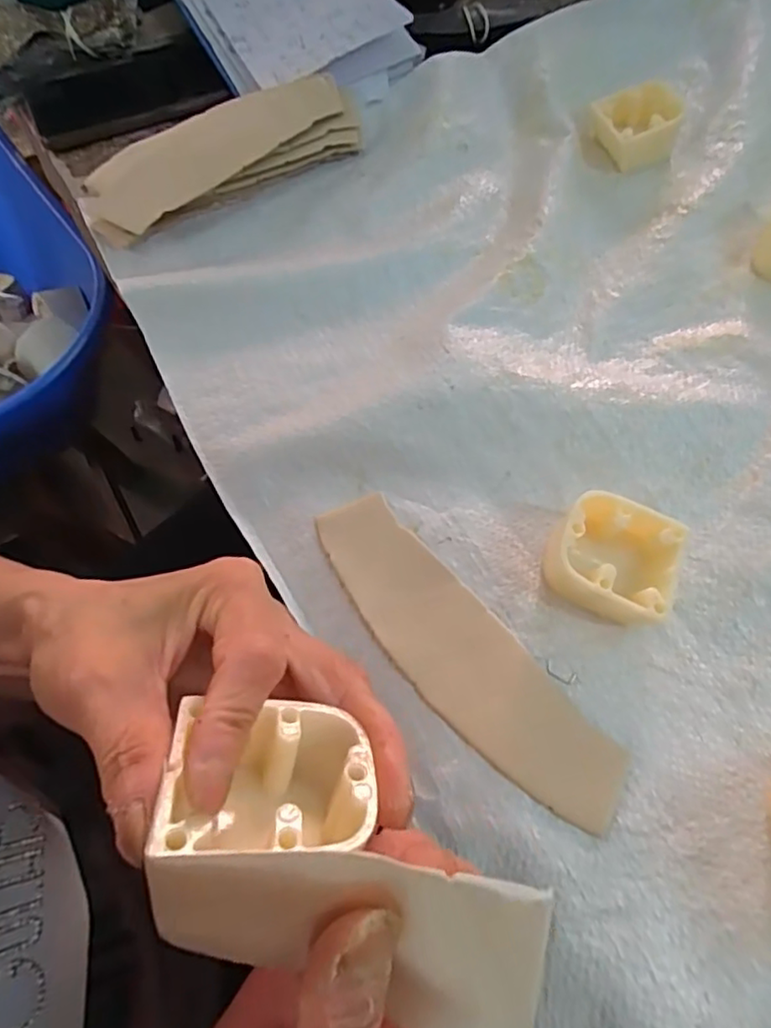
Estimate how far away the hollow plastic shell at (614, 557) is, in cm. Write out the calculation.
Endpoints: (549, 537), (675, 588)
True size ≈ 6.5 cm
Size in the image = sqrt((675 - 549)^2 + (588 - 537)^2) = 136 px
Focal length ≈ 600 px
Distance from the camera = focal length * true size / size in the image = 600 * 6.5 / 136 = 28.7 cm
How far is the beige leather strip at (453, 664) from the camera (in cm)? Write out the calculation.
Endpoints: (319, 516), (612, 822)
True size ≈ 19.9 cm
Size in the image = sqrt((612 - 319)^2 + (822 - 516)^2) = 424 px
Distance from the camera = focal length * true size / size in the image = 600 * 19.9 / 424 = 28.2 cm
